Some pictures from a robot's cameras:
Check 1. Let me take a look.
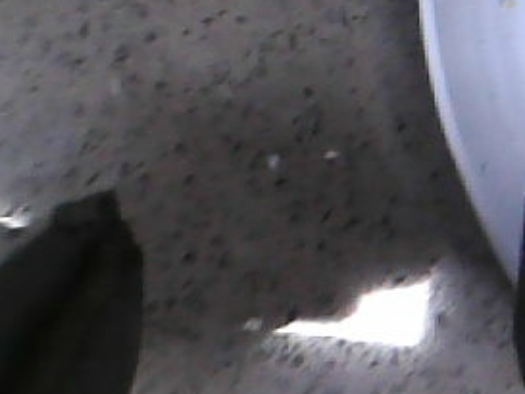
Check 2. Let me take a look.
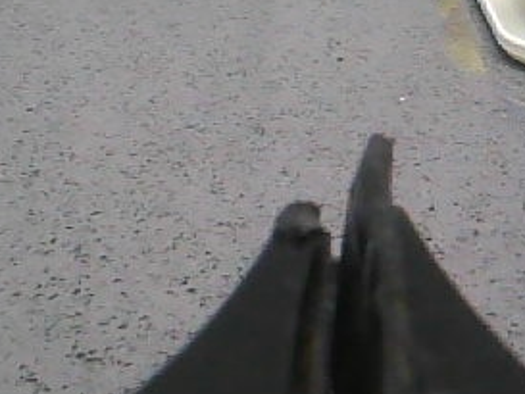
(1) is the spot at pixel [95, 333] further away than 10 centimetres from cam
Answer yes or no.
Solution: Yes.
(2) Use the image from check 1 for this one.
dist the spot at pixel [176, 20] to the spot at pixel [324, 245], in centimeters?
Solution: 5.7
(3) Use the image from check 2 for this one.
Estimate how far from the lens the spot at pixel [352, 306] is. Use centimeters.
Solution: 10.5
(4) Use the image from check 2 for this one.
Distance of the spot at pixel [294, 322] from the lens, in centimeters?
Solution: 8.6
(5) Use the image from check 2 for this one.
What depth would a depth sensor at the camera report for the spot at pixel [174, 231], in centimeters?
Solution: 31.7
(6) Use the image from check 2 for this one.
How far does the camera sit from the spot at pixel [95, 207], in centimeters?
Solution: 33.1
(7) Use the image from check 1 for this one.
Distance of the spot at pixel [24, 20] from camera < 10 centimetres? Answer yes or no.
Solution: No.
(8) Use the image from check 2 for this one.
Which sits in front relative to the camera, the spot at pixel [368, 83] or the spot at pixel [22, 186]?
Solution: spot at pixel [22, 186]
